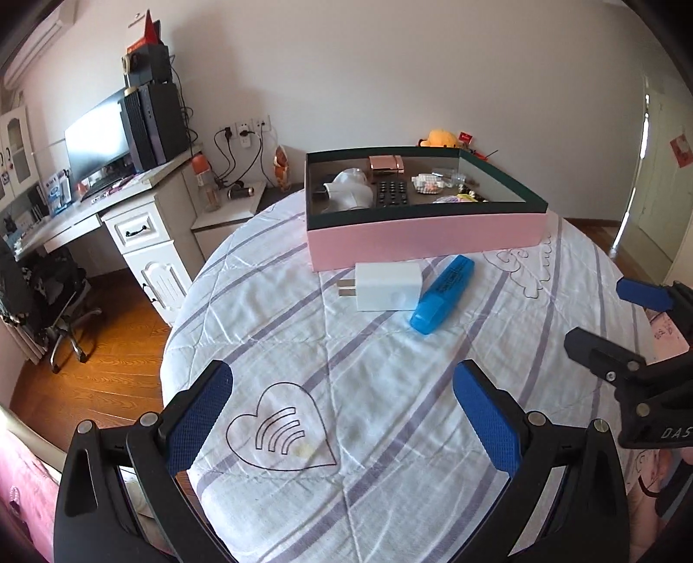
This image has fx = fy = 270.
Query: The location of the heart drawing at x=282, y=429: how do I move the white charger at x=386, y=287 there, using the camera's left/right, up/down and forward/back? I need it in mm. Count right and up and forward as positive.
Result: (-69, -86, -48)
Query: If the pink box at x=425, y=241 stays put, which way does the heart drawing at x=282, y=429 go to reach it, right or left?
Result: right
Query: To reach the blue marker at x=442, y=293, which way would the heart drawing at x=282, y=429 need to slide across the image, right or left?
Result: right
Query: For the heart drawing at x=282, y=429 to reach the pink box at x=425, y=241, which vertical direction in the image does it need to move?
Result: up
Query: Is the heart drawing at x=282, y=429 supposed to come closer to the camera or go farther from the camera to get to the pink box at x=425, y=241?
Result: farther
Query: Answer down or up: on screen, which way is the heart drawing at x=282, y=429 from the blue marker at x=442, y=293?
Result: down
